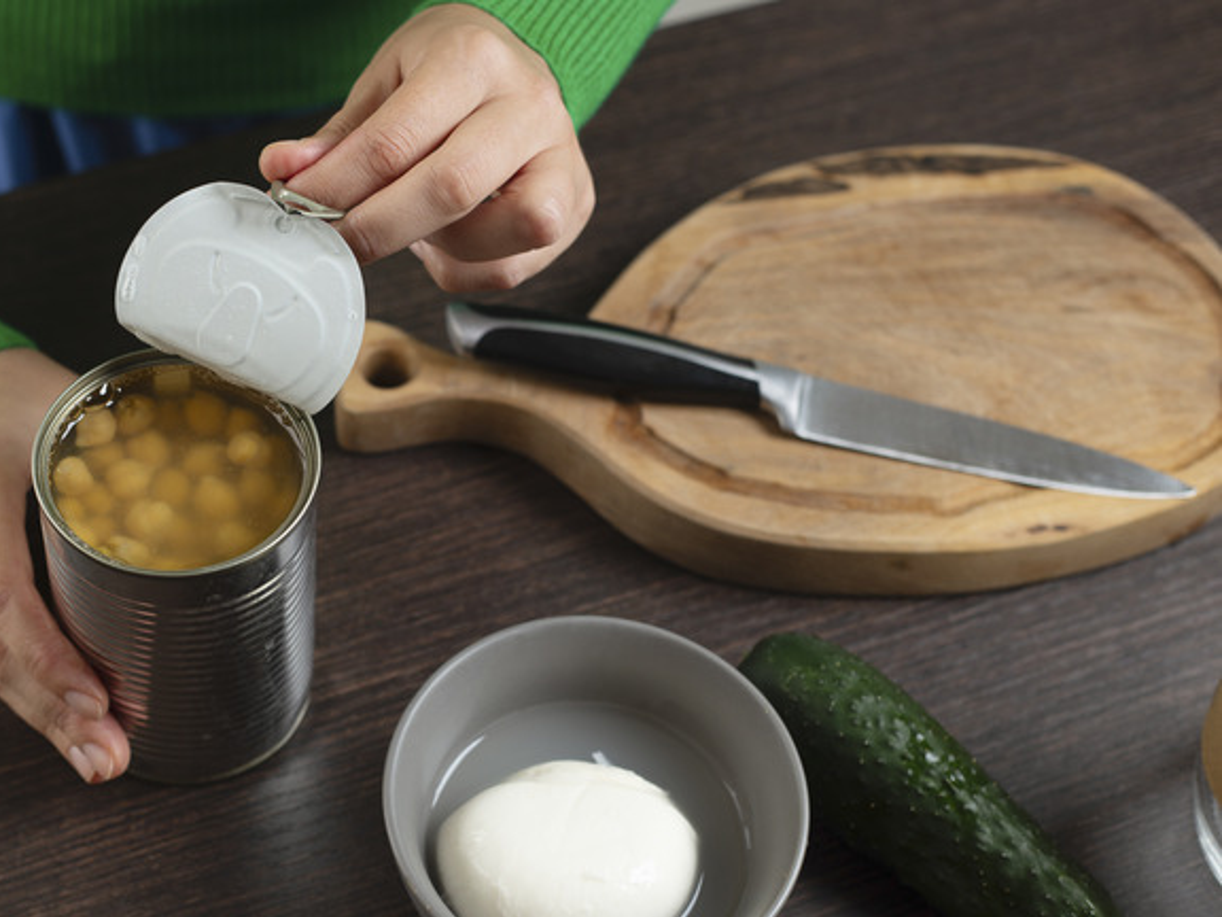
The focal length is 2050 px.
Longest visible extent of the kitchen knife seen at <796, 404>?

9.8in

I'd like to know the width of the can rim seen at <170, 359>.

3.0in

The black knife handle seen at <603, 353> — how wide is it in reality?

0.8in

I need the length of the black knife handle seen at <603, 353>.

4.1in

Estimate the metal can seen at <198, 618>'s real width, not how big it looks in the image.

2.6in

Say the depth of the kitchen knife seen at <796, 404>.

26.2in

How long is the metal can seen at <198, 618> in actual size?

4.5in

